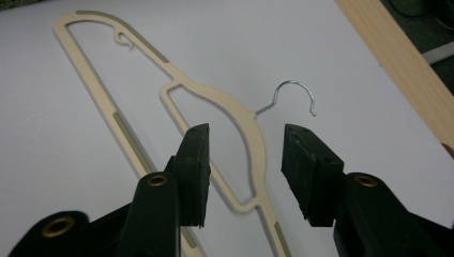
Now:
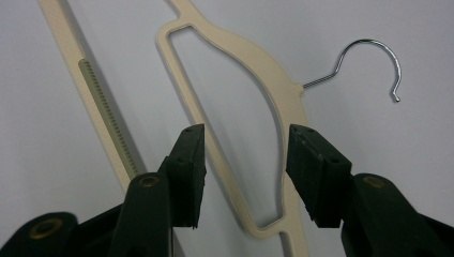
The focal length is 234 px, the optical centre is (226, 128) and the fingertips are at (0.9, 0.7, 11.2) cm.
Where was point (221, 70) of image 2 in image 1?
[203, 109]
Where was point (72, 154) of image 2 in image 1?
[111, 175]
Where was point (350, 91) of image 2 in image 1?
[285, 112]
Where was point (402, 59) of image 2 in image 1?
[312, 90]
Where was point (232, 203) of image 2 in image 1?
[221, 190]
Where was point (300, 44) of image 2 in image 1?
[250, 88]
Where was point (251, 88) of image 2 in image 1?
[223, 118]
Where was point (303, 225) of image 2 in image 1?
[270, 199]
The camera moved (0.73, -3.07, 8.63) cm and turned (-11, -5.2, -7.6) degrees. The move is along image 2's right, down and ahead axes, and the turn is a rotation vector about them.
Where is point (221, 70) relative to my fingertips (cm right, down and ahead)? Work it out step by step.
Match in image 1: (203, 109)
Lens distortion: small
Without the rotation = (203, 109) rotated by (11, 5.2, 7.6) degrees = (230, 61)
Parallax in x = 230 - 221 = 9 px, too small to triangulate
Estimated depth ≈ 16.1 cm
Right of the camera = (x - centre x) × depth / focal length = (221 - 226) × 16.1 / 234 = -0.3 cm
Down from the camera = (y - centre y) × depth / focal length = (70 - 128) × 16.1 / 234 = -4.0 cm
From the fingertips = (right, down, depth) - fingertips = (-0.3, -4.0, 16.1) - (0.9, 0.7, 11.2) = (-1.2, -4.7, 4.9) cm
Would the fingertips close on that exact spot? no
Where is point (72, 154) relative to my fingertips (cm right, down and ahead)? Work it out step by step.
Match in image 1: (111, 175)
Lens distortion: small
Without the rotation = (111, 175) rotated by (11, 5.2, 7.6) degrees = (136, 115)
Parallax in x = 136 - 72 = 64 px
Pixels from centre = 136 - 226 = -90 px
Depth = (focal length × move right - pixels from centre × move ahead) / parallax = (234 × 0.73 - (-90) × 8.63) / 64 = (170.82 - (-776.7)) / 64 = 947.52 / 64 = 14.8 cm
Right of the camera ≈ -9.9 cm
Down from the camera ≈ 1.7 cm
From the fingertips = (right, down, depth) - fingertips = (-9.9, 1.7, 14.8) - (0.9, 0.7, 11.2) = (-10.8, 1.0, 3.6) cm
Would the fingertips close on that exact spot? no
